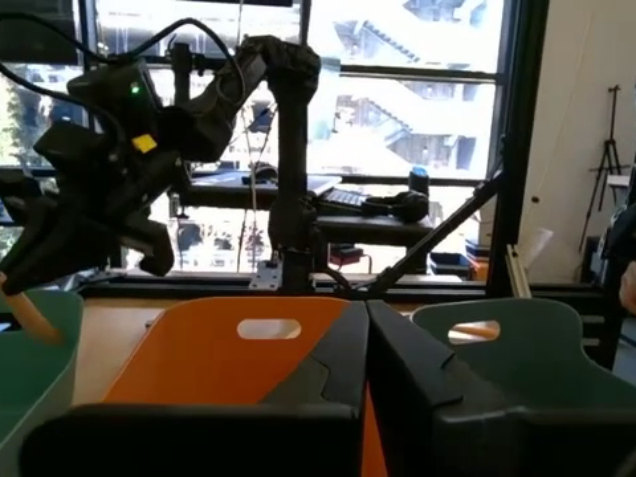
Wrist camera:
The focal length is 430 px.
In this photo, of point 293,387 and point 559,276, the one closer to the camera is point 293,387.
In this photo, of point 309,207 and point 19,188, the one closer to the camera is point 19,188.
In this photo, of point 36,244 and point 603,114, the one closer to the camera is point 36,244.
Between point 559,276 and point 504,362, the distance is 131 inches.
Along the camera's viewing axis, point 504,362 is 17 inches out.
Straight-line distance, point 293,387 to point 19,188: 17 inches.
